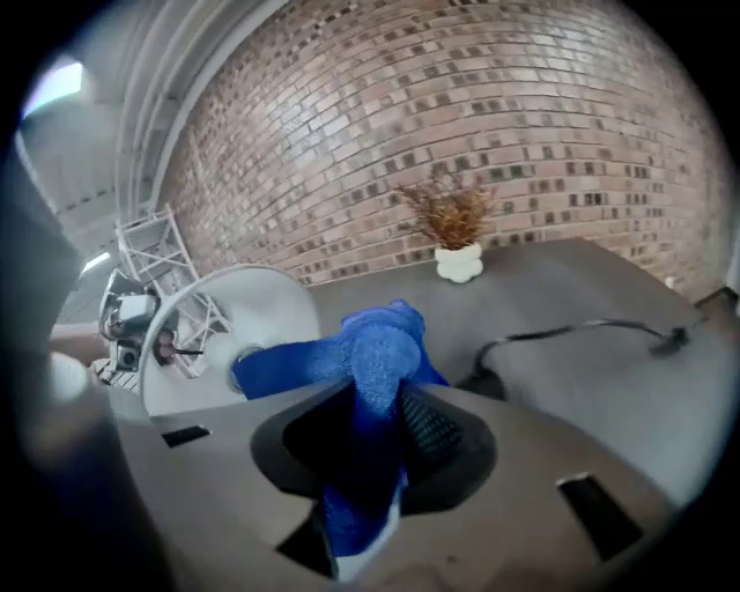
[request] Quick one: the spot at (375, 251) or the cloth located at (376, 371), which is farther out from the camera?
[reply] The spot at (375, 251) is the more distant one.
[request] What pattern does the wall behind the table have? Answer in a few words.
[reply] Rows of bricks, some darker
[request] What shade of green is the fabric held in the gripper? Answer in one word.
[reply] Blue
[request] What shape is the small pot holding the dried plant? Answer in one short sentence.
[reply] It is a rounded, bulging shape with bubble-like lobes.
